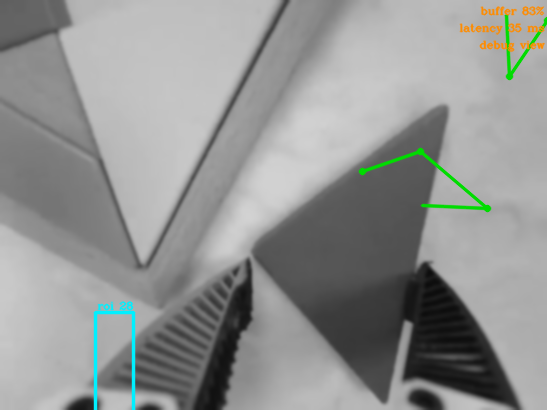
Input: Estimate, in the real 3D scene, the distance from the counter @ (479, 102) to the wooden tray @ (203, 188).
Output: 84 mm
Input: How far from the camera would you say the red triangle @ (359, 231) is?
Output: 116 mm
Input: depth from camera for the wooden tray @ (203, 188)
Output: 120 mm
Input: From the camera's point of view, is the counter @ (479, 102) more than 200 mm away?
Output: no
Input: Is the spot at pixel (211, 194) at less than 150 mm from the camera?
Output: yes
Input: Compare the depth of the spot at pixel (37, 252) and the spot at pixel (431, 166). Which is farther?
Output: the spot at pixel (37, 252)
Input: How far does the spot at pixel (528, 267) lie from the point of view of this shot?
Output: 120 mm
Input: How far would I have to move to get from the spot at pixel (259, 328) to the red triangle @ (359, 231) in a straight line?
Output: 50 mm
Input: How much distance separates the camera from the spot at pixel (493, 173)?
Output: 114 mm
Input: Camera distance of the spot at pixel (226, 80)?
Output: 110 mm
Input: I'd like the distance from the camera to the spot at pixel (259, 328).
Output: 134 mm
